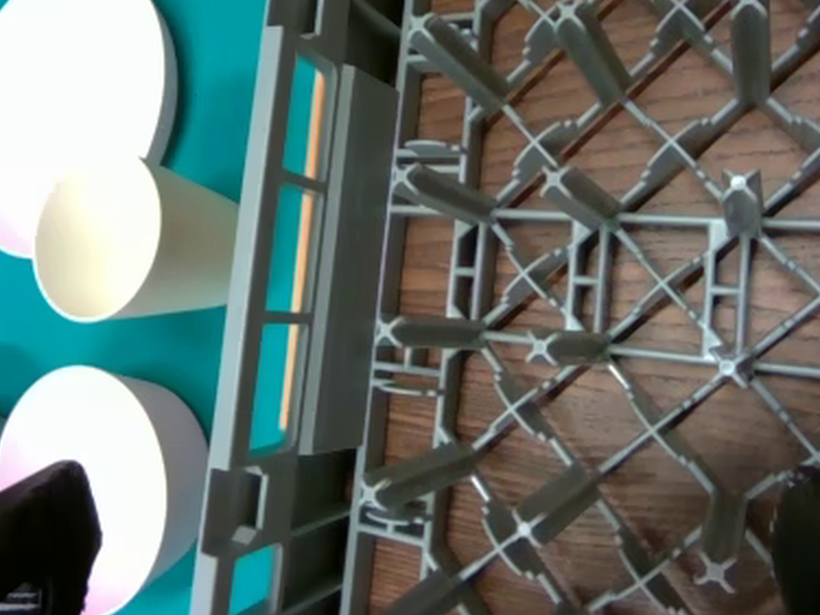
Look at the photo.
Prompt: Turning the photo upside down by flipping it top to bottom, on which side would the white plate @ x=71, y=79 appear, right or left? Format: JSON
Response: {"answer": "left"}

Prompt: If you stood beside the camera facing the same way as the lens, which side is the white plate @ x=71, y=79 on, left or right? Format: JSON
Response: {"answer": "left"}

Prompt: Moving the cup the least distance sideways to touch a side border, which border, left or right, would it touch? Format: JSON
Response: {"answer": "left"}

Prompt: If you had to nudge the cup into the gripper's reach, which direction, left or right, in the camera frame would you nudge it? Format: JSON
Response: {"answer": "right"}

